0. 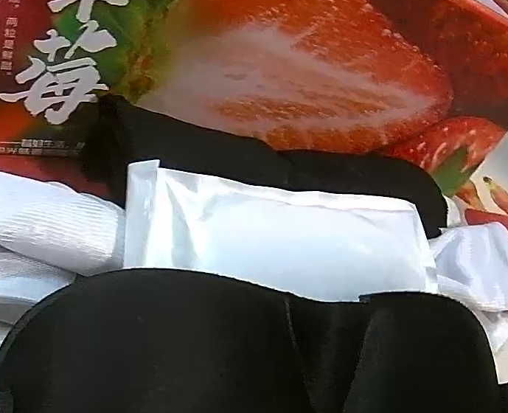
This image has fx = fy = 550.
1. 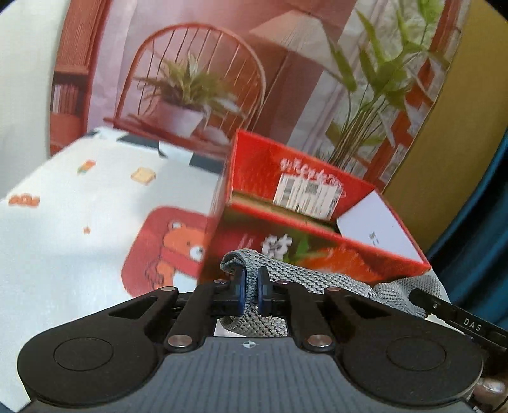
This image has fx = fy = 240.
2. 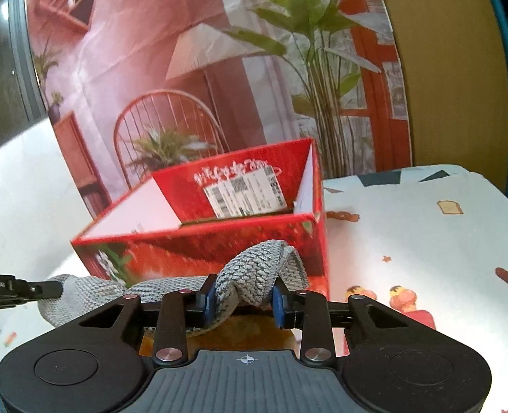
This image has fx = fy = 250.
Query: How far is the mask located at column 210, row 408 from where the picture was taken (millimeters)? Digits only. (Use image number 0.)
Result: 146
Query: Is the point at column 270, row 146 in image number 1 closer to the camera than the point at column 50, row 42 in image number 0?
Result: No.
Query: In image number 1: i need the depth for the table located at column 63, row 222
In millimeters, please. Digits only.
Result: 244
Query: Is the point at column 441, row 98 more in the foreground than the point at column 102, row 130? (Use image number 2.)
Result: Yes.
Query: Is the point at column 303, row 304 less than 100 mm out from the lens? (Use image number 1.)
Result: Yes.
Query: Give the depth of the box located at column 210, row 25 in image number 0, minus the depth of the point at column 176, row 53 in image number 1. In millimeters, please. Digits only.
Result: -305
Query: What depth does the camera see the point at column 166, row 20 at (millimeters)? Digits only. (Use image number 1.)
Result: 442
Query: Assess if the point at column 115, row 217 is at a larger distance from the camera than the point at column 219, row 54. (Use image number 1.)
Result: No.
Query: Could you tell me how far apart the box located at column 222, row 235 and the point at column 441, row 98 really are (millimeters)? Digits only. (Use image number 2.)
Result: 637
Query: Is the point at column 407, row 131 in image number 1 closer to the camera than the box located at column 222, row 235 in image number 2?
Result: No.
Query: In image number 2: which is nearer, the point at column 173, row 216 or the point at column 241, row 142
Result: point at column 173, row 216
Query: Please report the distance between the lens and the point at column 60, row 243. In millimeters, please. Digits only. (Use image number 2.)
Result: 1033
